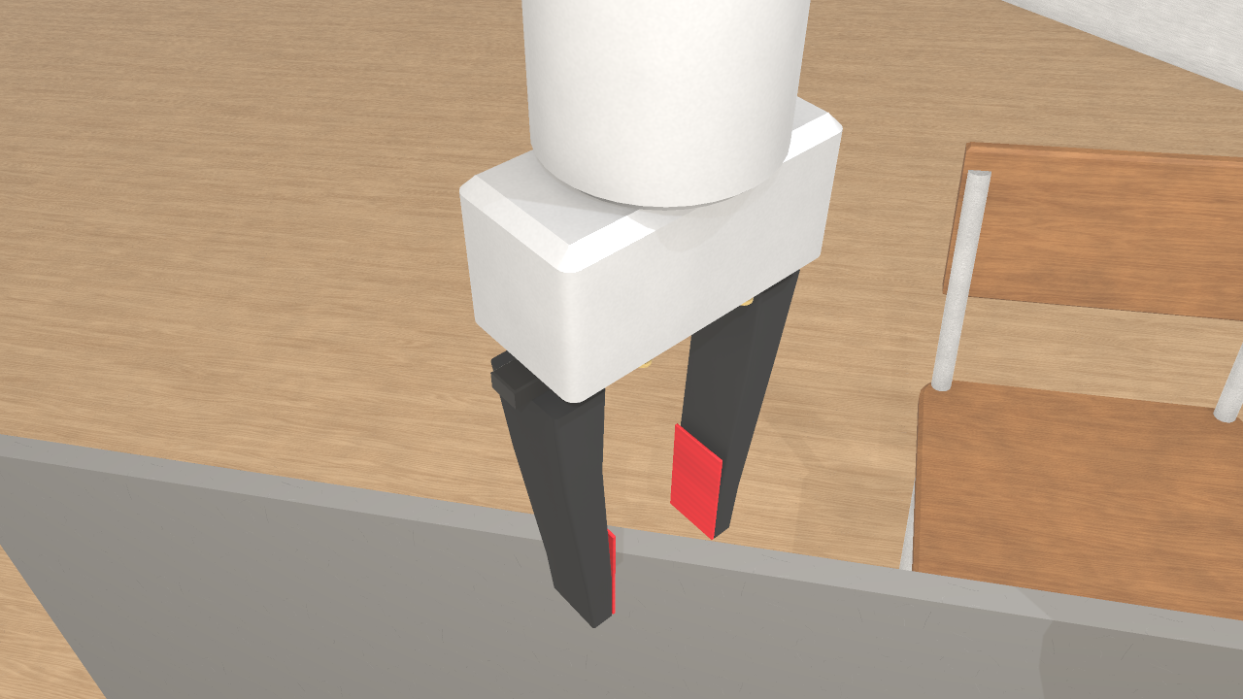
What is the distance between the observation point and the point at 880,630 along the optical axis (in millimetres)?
628

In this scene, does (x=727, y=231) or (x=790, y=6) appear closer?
(x=790, y=6)

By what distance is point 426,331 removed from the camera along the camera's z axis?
2.445 meters

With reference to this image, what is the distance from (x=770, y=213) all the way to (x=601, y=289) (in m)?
0.051

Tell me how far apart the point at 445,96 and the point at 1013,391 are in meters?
2.417

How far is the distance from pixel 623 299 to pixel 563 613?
0.521 m

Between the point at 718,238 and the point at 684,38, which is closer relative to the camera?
the point at 684,38

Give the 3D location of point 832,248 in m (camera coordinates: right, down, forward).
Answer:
(0.535, -0.257, 2.606)

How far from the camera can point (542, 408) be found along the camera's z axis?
0.236 m

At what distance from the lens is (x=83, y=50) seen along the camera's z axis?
3920 mm

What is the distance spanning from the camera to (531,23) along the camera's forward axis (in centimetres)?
19.4

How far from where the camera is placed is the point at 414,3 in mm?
4087

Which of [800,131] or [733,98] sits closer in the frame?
[733,98]

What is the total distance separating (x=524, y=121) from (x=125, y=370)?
1422mm

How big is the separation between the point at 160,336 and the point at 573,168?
2.544m

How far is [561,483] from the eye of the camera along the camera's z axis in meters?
0.254

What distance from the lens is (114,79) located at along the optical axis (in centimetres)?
369.9

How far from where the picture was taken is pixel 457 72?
3.560m

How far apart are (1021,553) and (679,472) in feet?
3.525

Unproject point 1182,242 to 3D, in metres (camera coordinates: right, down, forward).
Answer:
(0.699, -0.134, 1.283)

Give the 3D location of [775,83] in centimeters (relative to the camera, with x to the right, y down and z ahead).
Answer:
(2.9, -5.0, 19.5)
